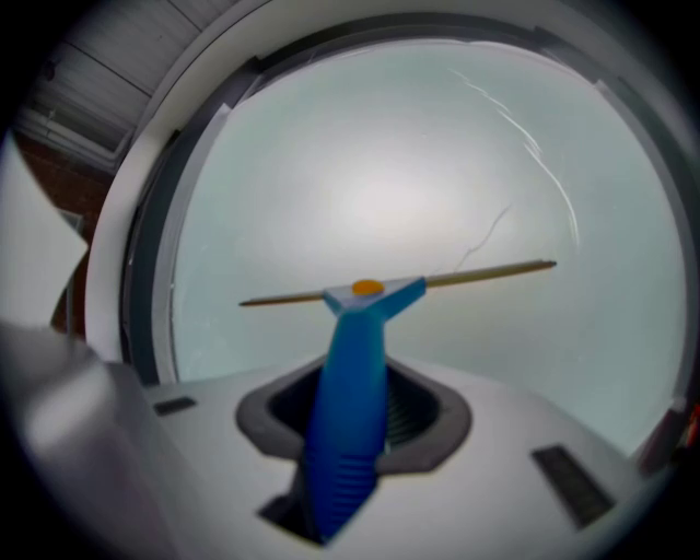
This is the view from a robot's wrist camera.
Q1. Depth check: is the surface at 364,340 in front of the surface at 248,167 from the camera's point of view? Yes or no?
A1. yes

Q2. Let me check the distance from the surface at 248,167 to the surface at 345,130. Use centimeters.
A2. 20.5 centimeters

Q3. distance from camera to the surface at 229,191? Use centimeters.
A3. 26.8 centimeters

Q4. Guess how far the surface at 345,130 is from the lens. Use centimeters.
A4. 20.2 centimeters

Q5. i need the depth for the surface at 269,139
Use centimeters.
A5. 25.8 centimeters

